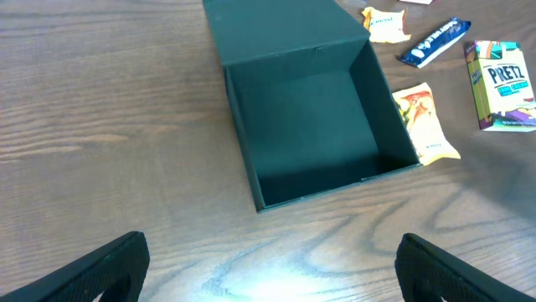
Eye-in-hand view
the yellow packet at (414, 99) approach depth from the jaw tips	329 millimeters.
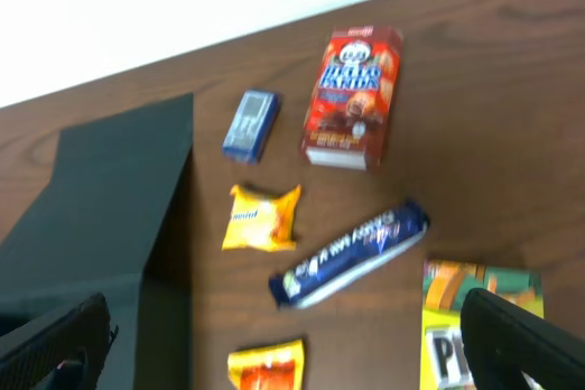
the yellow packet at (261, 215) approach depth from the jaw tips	216 millimeters.
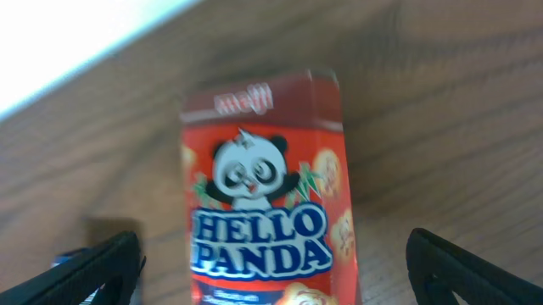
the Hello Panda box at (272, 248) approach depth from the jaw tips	10 millimeters.
